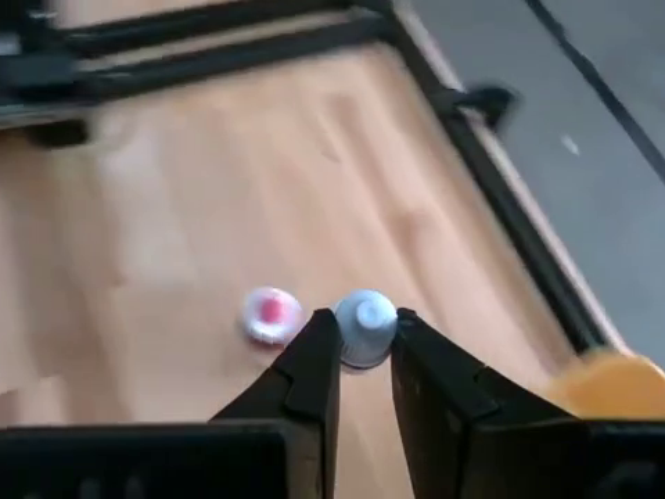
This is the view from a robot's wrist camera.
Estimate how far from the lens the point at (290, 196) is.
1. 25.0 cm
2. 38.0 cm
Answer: 2
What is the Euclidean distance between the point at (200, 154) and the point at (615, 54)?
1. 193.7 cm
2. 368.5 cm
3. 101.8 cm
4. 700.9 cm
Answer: 1
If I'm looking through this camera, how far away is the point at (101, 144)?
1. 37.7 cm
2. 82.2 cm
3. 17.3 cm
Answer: 1
